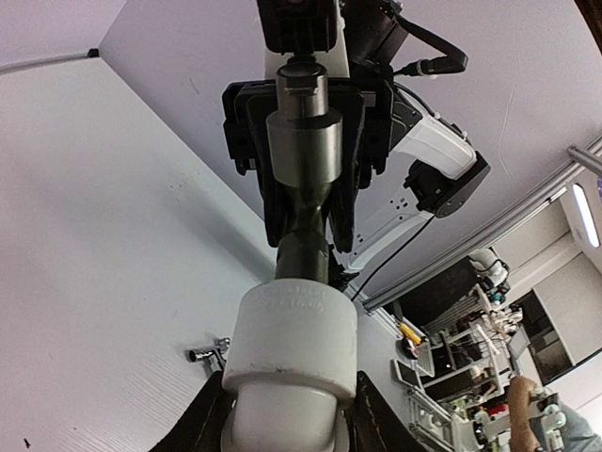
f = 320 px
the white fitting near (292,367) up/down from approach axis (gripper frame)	up by 2 centimetres
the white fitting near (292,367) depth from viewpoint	7 centimetres
